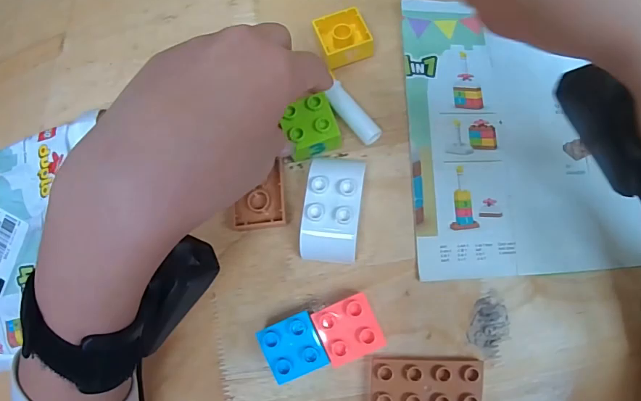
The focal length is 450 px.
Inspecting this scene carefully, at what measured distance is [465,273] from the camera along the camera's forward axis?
248 millimetres

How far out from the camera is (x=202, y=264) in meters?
0.198

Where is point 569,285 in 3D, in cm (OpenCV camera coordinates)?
(15.1, 5.1, 23.8)

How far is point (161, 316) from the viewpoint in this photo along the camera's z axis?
0.633 ft

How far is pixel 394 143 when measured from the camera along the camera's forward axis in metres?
0.276

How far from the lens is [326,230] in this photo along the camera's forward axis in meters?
0.246

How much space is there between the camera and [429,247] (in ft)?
0.839

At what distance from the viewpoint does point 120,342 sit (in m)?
0.160

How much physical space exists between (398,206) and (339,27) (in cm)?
12.4

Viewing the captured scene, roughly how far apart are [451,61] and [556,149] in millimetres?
93

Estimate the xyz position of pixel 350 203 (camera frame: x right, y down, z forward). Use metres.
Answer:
(0.017, 0.002, 0.248)

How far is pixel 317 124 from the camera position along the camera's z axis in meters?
0.263

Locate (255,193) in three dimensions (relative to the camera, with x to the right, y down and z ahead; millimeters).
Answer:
(-39, -4, 268)

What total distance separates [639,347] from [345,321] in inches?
7.57

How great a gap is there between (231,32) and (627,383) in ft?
0.969

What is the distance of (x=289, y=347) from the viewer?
0.228 m
